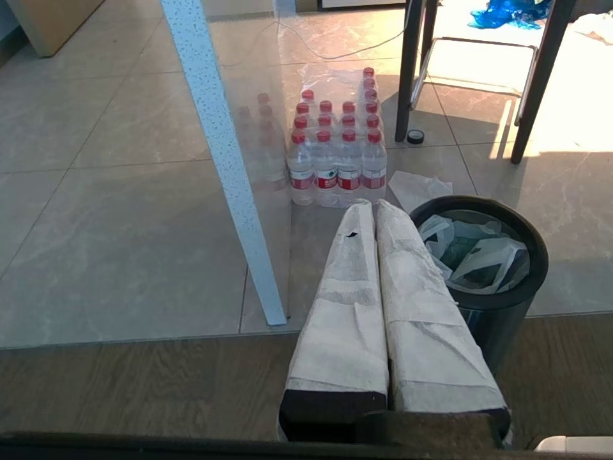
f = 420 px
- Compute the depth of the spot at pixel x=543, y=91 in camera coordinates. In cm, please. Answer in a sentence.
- In camera coordinates, the spot at pixel x=543, y=91 has a depth of 104.4 cm.
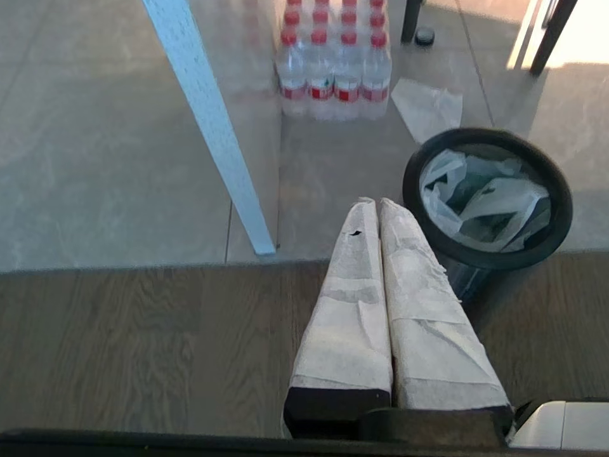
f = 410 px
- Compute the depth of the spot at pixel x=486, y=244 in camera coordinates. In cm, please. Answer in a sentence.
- In camera coordinates, the spot at pixel x=486, y=244 has a depth of 49.5 cm.
